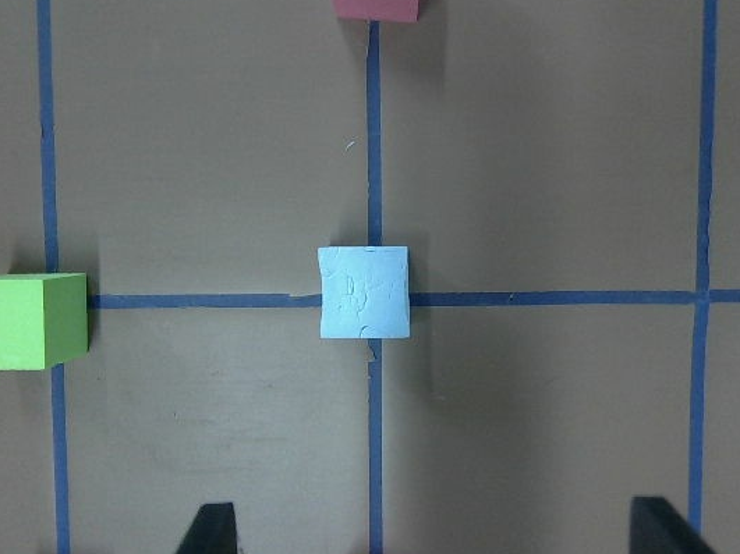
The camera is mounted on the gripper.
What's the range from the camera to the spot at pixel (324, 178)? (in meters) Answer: About 0.479 m
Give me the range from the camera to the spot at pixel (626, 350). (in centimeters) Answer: About 47.7 cm
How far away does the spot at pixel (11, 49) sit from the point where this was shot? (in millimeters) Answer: About 481 mm
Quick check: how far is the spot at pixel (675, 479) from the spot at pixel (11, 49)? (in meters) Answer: About 0.588 m
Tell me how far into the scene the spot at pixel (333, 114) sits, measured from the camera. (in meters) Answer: About 0.476 m
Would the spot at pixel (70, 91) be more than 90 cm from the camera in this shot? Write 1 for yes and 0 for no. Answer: 0
